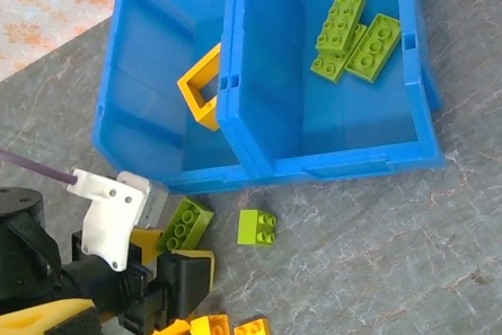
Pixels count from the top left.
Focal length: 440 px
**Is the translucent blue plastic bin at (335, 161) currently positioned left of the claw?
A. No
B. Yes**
A

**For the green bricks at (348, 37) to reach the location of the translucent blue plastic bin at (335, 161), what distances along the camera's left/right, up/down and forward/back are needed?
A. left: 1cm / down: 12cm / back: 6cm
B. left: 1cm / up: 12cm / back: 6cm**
A

